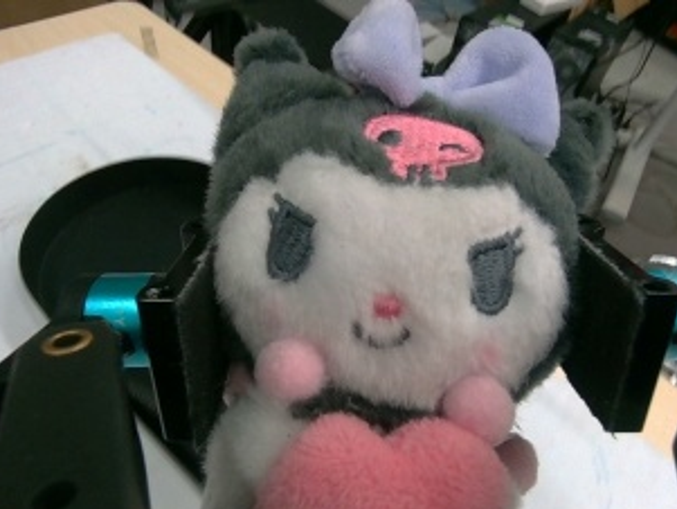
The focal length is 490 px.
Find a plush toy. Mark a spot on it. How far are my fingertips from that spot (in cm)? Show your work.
Where the fingertips would meet: at (386, 298), depth ≈ 11.2 cm
Plush toy: at (403, 181), depth ≈ 8.0 cm
Ahead = object depth − fingertip depth = 8.0 − 11.2 = -3.2 cm
Right of the fingertips ≈ 0.0 cm
Down from the fingertips ≈ -2.1 cm
Distance = √(ahead² + right² + down²) = √((-3.2)² + 0.0² + (-2.1)²) = 3.8 cm
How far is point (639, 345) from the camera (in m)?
0.077
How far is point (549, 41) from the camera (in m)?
1.417
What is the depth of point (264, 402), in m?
0.081
